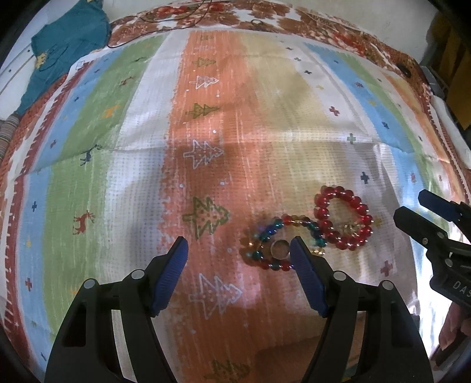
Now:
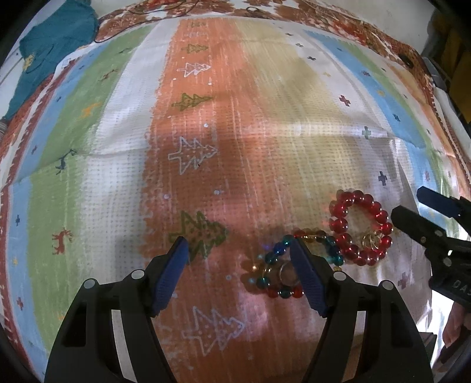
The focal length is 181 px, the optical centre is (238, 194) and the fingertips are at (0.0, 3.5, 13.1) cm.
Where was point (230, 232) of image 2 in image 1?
[232, 215]
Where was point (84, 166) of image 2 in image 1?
[110, 159]
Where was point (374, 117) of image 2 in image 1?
[361, 125]
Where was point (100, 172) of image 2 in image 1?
[124, 164]
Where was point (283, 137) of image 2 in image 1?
[277, 142]
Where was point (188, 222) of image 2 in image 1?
[199, 206]
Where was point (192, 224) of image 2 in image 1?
[202, 207]
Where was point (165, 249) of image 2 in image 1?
[179, 226]
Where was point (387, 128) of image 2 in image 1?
[374, 135]
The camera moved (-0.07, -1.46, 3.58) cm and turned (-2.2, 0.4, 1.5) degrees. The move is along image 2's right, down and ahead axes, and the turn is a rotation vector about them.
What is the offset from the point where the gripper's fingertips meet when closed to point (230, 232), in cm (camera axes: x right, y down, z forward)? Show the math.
Same point in image 1: (232, 215)
Lens distortion: small
With the camera's turn undone = (232, 215) rotated by (2.2, -0.4, -1.5) degrees = (231, 208)
Shift in y = 208 − 232 = -24 px
Pixels from centre = 208 − 194 = 14 px
Depth = (focal length × move down − pixels from centre × move ahead) / shift = (181 × (-1.46) − 14 × 3.58) / (-24) = (-264.26 − 50.12) / (-24) = -314.38 / (-24) = 13.1 cm
Right of the camera = (x − centre x) × depth / focal length = (230 − 238) × 13.1 / 181 = -0.6 cm
Down from the camera = (y − centre y) × depth / focal length = (232 − 194) × 13.1 / 181 = 2.8 cm
From the fingertips = (right, down, depth) − fingertips = (-0.6, 2.8, 13.1) − (0.0, 3.5, 13.1) = (-0.6, -0.7, 0.0) cm
Between the fingers? yes
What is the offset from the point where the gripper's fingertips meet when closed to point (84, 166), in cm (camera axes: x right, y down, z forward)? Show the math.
Same point in image 1: (110, 159)
Lens distortion: too large to triangulate
Depth ≈ 12.5 cm
Right of the camera ≈ -14.8 cm
Down from the camera ≈ -2.6 cm
From the fingertips = (right, down, depth) − fingertips = (-14.8, -2.6, 12.5) − (0.0, 3.5, 13.1) = (-14.8, -6.1, -0.6) cm
Between the fingers? no
